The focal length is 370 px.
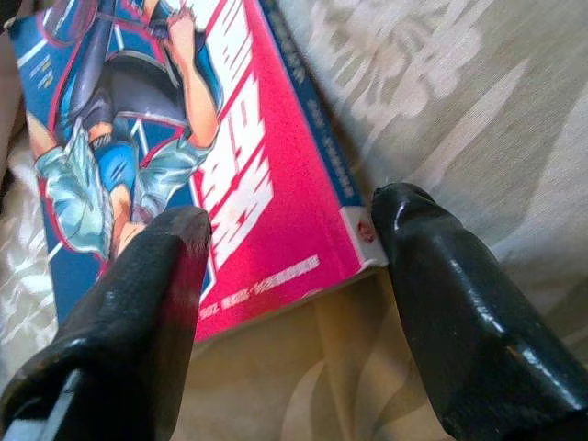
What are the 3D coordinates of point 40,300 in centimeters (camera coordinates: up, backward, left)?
(-4.9, -21.8, 14.6)

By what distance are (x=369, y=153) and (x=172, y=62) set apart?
3.59 inches

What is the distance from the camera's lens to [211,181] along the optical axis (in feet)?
0.42

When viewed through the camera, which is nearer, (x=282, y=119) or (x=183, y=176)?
(x=282, y=119)

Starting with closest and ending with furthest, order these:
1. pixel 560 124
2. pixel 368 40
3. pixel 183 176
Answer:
pixel 560 124, pixel 368 40, pixel 183 176

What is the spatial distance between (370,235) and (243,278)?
0.04 metres

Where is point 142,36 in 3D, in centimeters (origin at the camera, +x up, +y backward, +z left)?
(7.9, -15.8, 6.3)

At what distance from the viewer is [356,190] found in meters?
0.10

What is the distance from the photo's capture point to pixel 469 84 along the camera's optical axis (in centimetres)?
8.9

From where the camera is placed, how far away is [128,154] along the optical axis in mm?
156

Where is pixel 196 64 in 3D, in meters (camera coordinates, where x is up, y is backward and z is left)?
(0.057, -0.137, 0.034)

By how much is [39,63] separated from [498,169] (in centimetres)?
23.5

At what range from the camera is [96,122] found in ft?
0.57

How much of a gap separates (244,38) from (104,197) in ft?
0.31

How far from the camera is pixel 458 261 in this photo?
2.72 inches

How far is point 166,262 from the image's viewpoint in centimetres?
6.4

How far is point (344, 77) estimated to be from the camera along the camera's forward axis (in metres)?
0.11

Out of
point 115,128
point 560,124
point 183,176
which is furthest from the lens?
point 115,128

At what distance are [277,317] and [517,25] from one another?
103 mm

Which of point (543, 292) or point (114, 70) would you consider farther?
point (114, 70)

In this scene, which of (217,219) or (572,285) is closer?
(572,285)

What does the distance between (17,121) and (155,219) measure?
0.22 meters

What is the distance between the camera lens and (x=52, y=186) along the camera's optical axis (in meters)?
0.18
